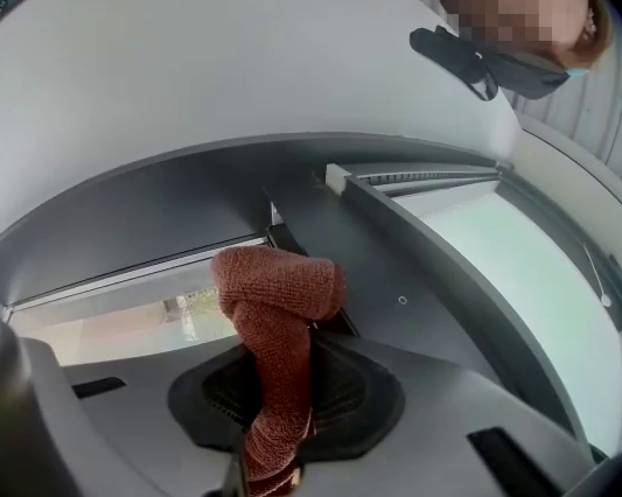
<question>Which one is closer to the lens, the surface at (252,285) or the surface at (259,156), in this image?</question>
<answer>Between the surface at (252,285) and the surface at (259,156), the one that comes first in depth is the surface at (252,285).</answer>
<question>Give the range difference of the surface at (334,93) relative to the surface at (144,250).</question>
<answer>In this image, the surface at (334,93) is behind the surface at (144,250) by roughly 0.026 meters.</answer>
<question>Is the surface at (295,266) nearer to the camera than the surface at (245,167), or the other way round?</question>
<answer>Between the surface at (245,167) and the surface at (295,266), the one closer to the camera is the surface at (295,266).</answer>
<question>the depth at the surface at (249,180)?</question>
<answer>In camera coordinates, the surface at (249,180) has a depth of 0.180 meters.</answer>
